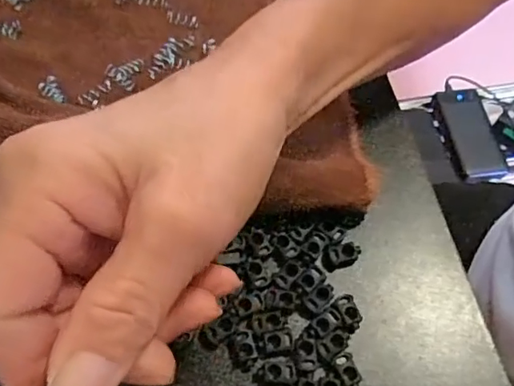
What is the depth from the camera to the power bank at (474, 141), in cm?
80.6
